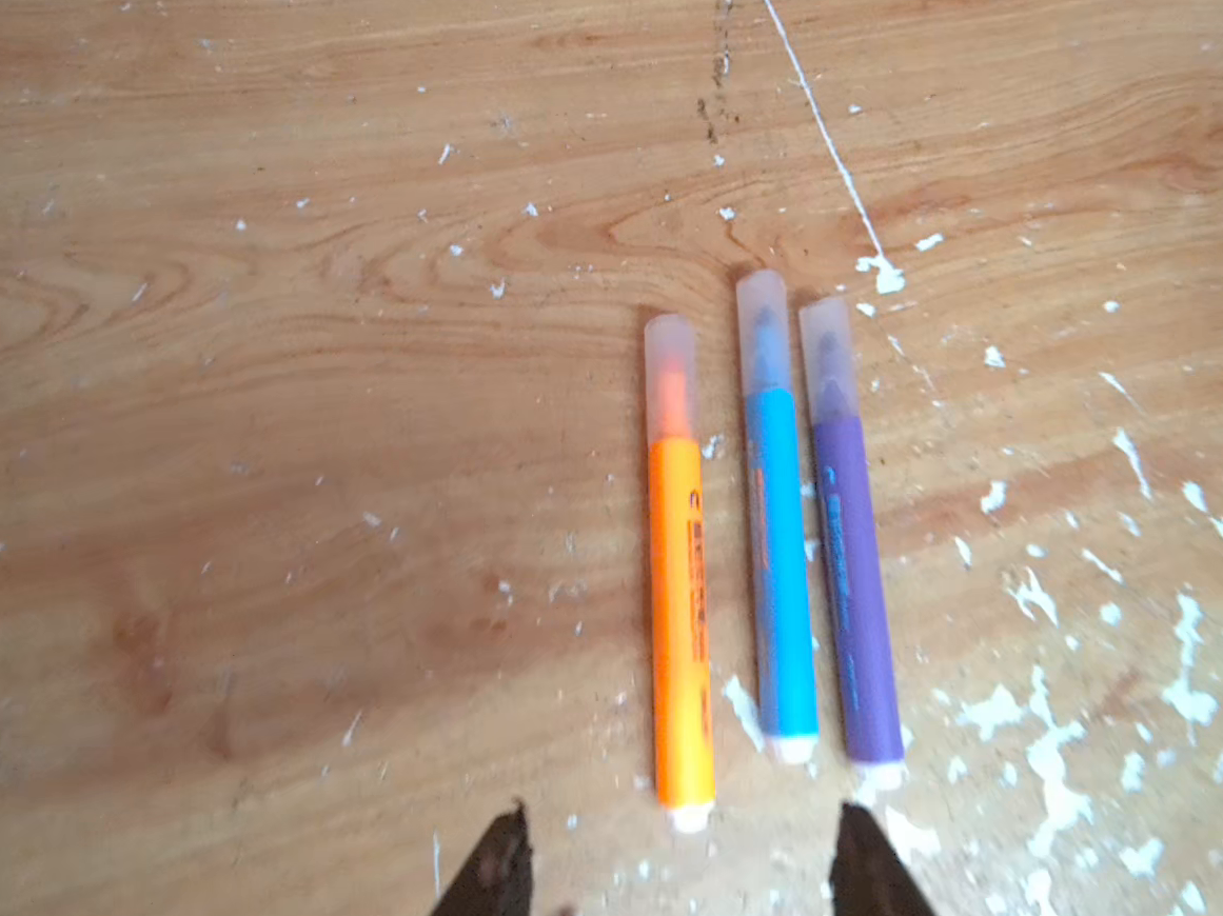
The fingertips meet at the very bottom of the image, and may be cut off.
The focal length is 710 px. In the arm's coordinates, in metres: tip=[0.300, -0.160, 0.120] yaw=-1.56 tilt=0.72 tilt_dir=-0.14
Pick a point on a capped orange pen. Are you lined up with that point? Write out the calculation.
Capped orange pen: pixel (676, 603)
Going straight down, the gripper lands at: (613, 740)
Error right in the picture ≈ 0.016 m
Error up in the picture ≈ 0.035 m
Picture right, in the arm's axes = (cos(yaw), sin(yaw)) = (cos(-1.56), sin(-1.56)) = (0.011, -1.000)
Picture up, in the arm's axes = (-sin(yaw), cos(yaw)) = (1.000, 0.011)
Move = error right × picture right + error up × picture up = 0.016 × (0.011, -1.000) + 0.035 × (1.000, 0.011) = (0.035, -0.016) m
Target = tip + move = (0.300, -0.160) + (0.035, -0.016) = (0.335, -0.176) m
Distance to move = √(0.035² + (-0.016)²) = 0.038 m
Lined up (within 0.02 m)? 0.038 ≥ 0.02, so no
